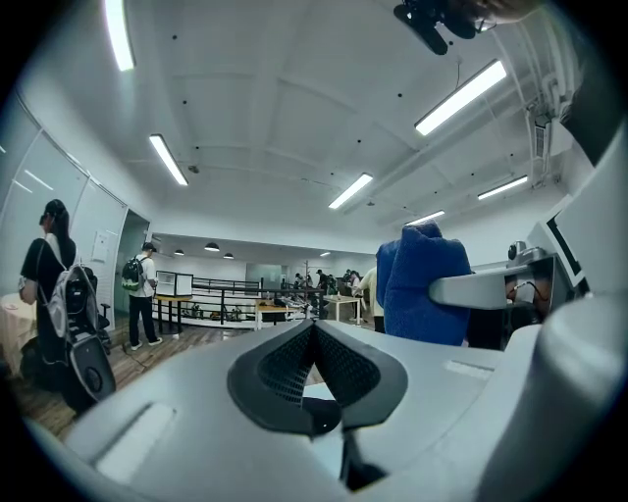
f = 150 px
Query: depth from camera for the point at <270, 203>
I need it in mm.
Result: Maybe 3847 millimeters.
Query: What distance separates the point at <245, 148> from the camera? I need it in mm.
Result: 2371 millimeters, roughly.
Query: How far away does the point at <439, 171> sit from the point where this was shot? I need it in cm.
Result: Looks like 237.9 centimeters.
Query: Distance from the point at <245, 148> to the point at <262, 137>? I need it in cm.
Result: approx 43.6 centimeters
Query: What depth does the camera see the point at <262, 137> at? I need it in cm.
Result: It's 218.1 centimeters away.
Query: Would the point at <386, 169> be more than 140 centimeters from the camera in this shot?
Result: Yep
